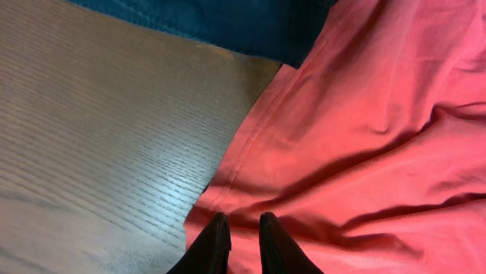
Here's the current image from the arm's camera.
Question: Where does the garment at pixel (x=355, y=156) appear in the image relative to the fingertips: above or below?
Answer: above

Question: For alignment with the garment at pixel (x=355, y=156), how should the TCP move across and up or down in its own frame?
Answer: right: 4.0 inches, down: 1.7 inches

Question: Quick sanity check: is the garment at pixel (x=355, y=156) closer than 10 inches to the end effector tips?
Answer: yes

